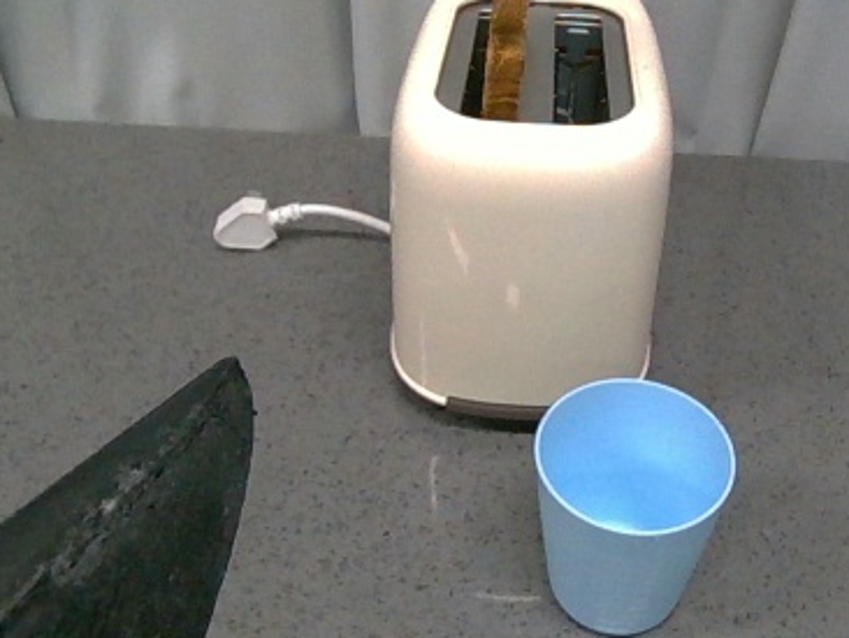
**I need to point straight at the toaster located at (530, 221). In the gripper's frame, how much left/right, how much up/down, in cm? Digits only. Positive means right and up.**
-1.7, -13.2

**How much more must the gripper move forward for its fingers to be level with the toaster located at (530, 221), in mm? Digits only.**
268

